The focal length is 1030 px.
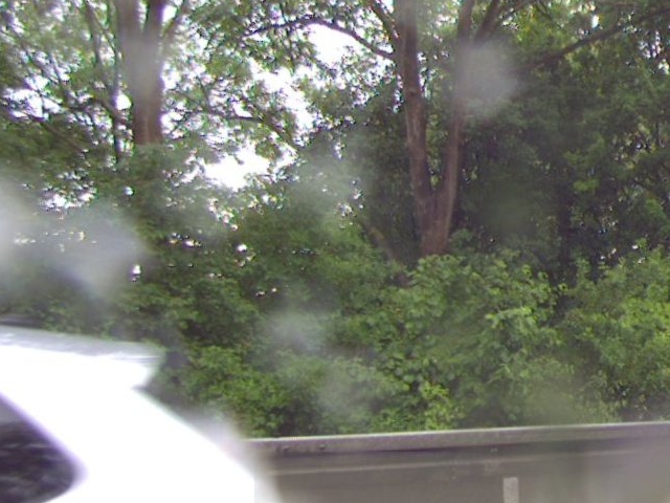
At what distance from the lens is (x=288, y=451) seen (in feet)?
12.3

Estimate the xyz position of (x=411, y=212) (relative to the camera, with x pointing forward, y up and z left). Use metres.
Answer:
(14.59, 0.54, -1.09)

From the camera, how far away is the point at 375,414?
8.67 feet

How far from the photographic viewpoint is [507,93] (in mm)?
14759

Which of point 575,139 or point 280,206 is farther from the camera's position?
point 575,139

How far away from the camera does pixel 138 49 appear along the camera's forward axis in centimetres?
1125

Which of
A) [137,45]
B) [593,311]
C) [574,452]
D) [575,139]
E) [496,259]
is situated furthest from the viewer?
[575,139]

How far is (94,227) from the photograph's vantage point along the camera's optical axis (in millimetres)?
10304

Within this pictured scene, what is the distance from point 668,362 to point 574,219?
2.78 meters

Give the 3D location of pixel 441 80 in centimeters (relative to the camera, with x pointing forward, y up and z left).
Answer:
(1459, 230, -151)

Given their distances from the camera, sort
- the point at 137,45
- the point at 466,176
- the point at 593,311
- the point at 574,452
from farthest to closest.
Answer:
the point at 466,176 > the point at 137,45 > the point at 593,311 > the point at 574,452

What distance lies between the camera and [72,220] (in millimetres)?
9563

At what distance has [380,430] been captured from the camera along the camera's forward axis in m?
2.69

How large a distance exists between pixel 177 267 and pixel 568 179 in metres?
5.17

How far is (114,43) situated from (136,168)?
6.93 feet

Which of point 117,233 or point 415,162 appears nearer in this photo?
point 117,233

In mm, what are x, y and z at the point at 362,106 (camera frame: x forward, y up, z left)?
(13809, 1809, -406)

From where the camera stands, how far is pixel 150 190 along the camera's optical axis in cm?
974

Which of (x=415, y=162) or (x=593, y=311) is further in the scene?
(x=415, y=162)

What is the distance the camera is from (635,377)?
1087 cm

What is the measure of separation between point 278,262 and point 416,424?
7.76m

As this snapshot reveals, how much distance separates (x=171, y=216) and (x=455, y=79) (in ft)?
15.5

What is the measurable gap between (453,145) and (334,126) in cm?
192
